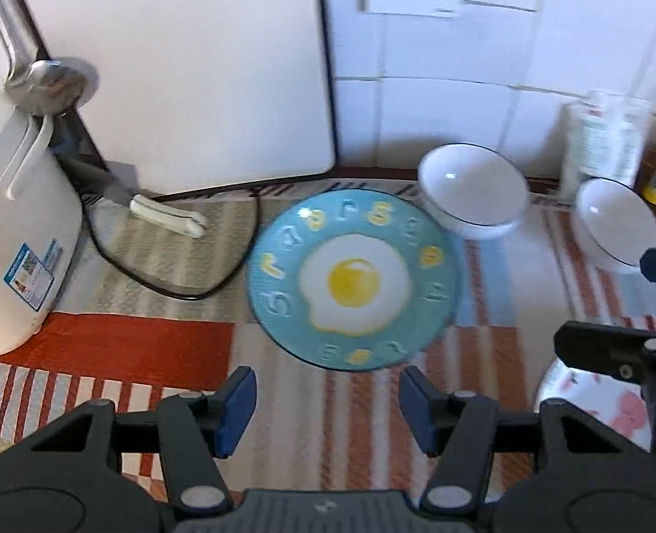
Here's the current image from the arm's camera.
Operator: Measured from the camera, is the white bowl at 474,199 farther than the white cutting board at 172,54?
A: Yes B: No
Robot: A
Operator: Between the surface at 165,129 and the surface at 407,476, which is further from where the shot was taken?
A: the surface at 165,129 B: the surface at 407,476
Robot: A
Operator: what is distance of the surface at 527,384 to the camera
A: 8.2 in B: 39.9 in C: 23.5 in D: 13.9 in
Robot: D
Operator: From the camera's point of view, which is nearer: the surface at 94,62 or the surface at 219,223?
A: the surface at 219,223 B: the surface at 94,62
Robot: B
